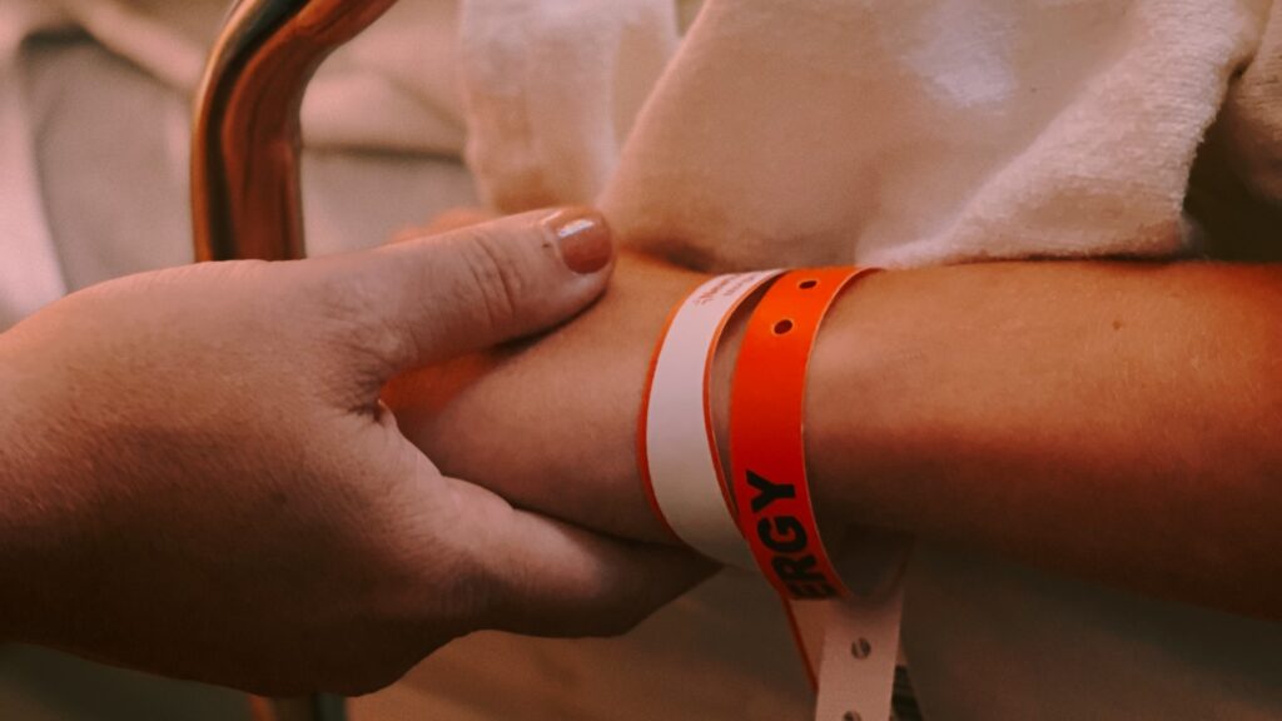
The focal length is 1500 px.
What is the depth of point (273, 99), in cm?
31.9
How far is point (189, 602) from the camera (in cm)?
29.7
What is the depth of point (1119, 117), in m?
0.294
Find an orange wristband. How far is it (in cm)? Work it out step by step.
Location: (783, 432)
Edges: (780, 591), (788, 273)
Apparent size = √((788 − 780)² + (591 − 273)²) = 318 px
Physical size ≈ 6.3 cm
Depth = focal length × physical size / apparent size = 1500 × 6.3 / 318 = 29.7 cm
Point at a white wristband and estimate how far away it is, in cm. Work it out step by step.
Location: (691, 424)
Edges: (691, 546), (699, 287)
Apparent size = √((699 − 691)² + (546 − 287)²) = 259 px
Physical size ≈ 5.3 cm
Depth = focal length × physical size / apparent size = 1500 × 5.3 / 259 = 30.7 cm
